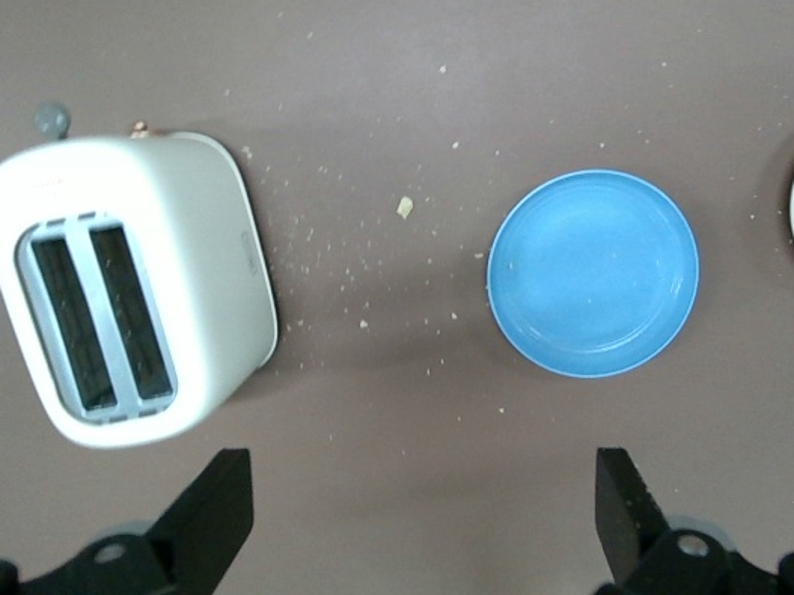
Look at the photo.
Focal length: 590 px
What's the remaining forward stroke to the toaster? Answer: About 10.3 in along the axis.
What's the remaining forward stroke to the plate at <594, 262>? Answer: About 15.6 in along the axis.
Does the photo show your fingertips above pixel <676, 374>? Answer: No.
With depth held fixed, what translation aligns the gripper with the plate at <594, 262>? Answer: About 5.3 in to the right and 0.2 in up.
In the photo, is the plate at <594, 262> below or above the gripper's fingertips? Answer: The plate at <594, 262> appears above the gripper's fingertips in the photo.
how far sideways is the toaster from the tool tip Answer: Best guess: 9.2 in to the left.
